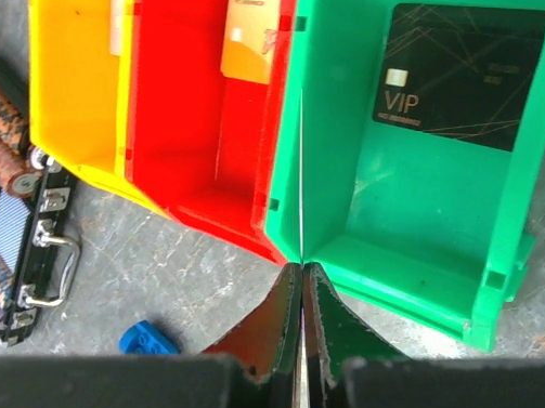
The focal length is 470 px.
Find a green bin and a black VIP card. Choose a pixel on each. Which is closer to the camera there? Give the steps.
Green bin: pixel (410, 171), depth ≈ 27.9 cm
Black VIP card: pixel (461, 58), depth ≈ 23.9 cm
Compare the depths: 23.9 < 27.9
Closer: black VIP card
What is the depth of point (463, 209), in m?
0.266
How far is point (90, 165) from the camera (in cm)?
39.5
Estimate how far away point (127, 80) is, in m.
0.294
